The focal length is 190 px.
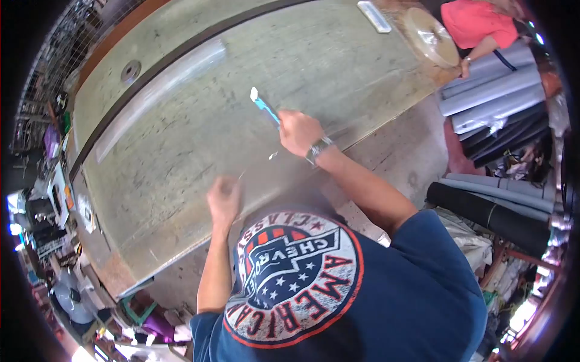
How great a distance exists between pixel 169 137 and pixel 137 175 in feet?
0.569

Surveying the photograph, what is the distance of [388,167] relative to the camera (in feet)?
4.530

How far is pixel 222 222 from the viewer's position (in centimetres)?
39.4

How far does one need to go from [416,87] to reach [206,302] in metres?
0.952

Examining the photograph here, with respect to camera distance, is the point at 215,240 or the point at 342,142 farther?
the point at 342,142

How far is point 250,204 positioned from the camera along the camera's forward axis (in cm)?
49.6

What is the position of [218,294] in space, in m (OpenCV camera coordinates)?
(-0.176, 0.273, 0.348)

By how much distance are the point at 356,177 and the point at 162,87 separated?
24.11 inches

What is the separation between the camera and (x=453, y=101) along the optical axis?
1350mm

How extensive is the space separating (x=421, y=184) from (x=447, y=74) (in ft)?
3.755

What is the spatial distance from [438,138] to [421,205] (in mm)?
709

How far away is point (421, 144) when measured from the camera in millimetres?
1390

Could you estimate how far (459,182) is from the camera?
1.291 metres

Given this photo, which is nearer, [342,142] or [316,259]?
[316,259]

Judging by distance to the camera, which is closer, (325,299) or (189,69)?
(325,299)

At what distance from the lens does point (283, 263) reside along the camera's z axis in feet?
0.752

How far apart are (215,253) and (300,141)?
1.014 feet

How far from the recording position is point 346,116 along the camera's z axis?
0.518 meters

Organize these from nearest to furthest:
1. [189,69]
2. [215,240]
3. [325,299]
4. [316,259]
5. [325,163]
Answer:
[325,299]
[316,259]
[325,163]
[215,240]
[189,69]

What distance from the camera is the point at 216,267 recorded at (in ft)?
1.204

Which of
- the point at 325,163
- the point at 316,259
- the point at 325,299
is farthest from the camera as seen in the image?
the point at 325,163

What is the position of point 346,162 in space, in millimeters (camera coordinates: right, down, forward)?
(97, -30, 331)

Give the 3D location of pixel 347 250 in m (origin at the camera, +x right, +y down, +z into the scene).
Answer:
(0.074, 0.099, 0.237)
